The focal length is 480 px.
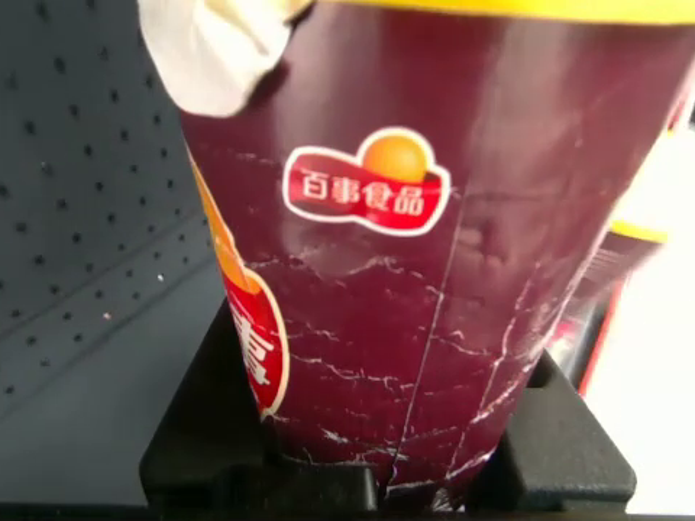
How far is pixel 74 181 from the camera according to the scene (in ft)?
0.85

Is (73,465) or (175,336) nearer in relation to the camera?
(73,465)

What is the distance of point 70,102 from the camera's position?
236mm

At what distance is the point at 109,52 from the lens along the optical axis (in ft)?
0.80

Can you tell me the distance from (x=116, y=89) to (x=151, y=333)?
6.83 inches

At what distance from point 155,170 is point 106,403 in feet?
0.51

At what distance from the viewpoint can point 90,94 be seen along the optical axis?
0.803ft

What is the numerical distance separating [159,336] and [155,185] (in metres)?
0.11

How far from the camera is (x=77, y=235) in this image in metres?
0.28

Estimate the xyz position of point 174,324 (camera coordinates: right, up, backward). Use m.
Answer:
(-0.130, -0.048, -0.350)

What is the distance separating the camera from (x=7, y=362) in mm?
271

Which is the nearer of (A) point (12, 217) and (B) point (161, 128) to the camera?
(A) point (12, 217)

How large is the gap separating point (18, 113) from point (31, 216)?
56mm

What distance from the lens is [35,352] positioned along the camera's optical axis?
286 millimetres

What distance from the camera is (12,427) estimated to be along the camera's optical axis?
281mm

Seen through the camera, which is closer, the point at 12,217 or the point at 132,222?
the point at 12,217

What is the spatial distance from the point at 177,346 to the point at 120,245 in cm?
8.2

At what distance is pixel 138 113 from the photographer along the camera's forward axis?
0.904ft

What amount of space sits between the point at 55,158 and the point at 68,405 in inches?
6.28

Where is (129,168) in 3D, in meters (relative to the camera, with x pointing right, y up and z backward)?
(-0.135, 0.057, -0.287)

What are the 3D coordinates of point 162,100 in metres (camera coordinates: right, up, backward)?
(-0.113, 0.098, -0.286)
